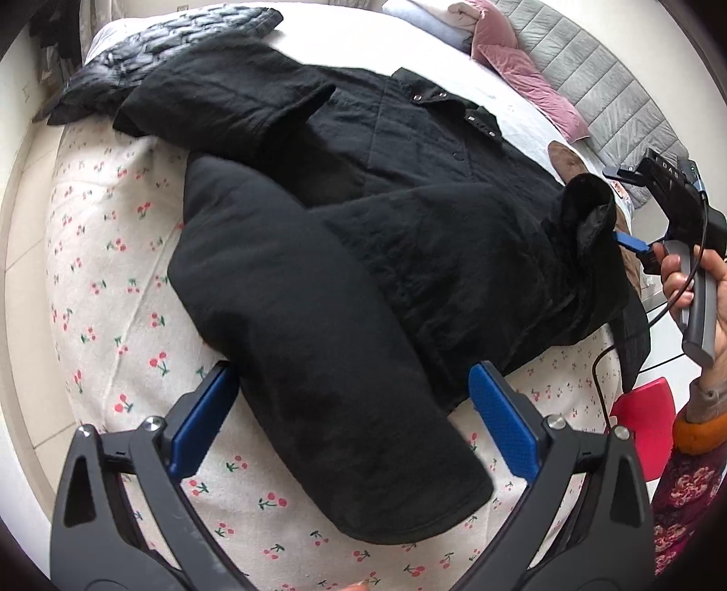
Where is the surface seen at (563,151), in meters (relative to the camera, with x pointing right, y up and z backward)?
(0.600, 0.385, -0.555)

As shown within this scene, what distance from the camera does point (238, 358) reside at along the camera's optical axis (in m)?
0.120

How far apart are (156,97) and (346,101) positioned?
0.257 meters

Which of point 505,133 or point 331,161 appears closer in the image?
point 331,161

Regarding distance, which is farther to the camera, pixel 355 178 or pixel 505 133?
pixel 505 133

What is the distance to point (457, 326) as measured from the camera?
0.687ft

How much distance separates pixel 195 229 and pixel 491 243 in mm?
236

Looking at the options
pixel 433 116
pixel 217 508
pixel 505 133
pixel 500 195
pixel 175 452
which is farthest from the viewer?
pixel 505 133

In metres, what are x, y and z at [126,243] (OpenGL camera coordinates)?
(-0.198, 0.038, -0.184)

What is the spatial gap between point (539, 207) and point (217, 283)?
0.447 meters

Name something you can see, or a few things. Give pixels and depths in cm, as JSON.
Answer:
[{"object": "bed", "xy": [114, 282], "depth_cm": 16.8}]

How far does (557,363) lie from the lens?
0.924 feet

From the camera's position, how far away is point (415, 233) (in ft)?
0.710

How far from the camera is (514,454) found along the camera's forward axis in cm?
6.7

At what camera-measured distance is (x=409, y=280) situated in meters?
0.206

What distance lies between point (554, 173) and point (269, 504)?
861 millimetres

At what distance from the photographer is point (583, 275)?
0.261 meters

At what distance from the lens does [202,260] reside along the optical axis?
0.428 ft
